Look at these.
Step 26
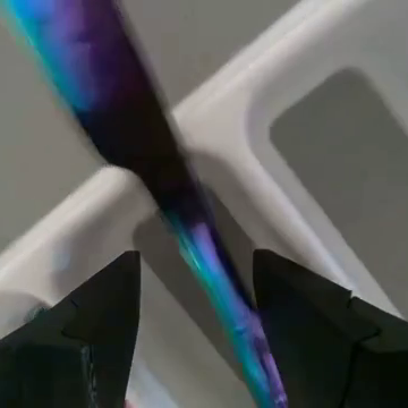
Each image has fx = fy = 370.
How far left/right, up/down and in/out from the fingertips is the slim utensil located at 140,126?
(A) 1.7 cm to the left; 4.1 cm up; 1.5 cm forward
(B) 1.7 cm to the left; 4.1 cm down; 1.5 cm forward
A
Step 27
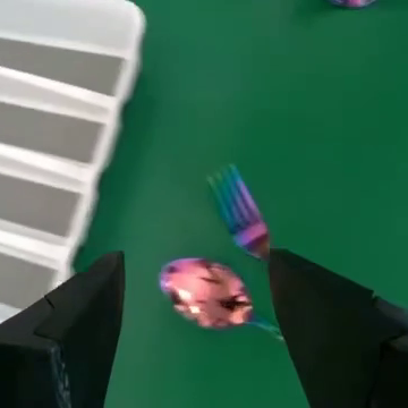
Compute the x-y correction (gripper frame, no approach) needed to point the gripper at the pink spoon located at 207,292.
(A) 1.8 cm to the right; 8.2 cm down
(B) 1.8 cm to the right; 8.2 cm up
A
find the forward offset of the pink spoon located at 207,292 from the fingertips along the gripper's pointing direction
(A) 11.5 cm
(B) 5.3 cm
A
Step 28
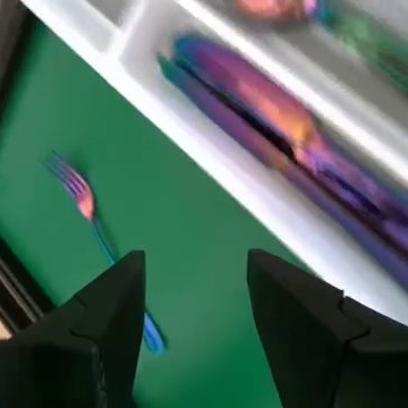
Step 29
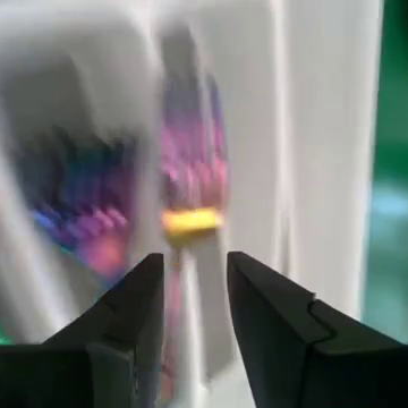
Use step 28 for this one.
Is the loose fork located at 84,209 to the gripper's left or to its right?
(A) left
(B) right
A
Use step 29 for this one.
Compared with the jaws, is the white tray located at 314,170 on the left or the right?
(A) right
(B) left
A
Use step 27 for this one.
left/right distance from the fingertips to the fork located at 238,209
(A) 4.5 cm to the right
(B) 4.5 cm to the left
A
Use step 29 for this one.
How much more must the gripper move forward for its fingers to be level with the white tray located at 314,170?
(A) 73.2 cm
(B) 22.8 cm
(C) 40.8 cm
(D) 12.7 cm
D
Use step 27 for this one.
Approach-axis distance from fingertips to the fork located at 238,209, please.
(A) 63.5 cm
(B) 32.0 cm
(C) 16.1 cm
C
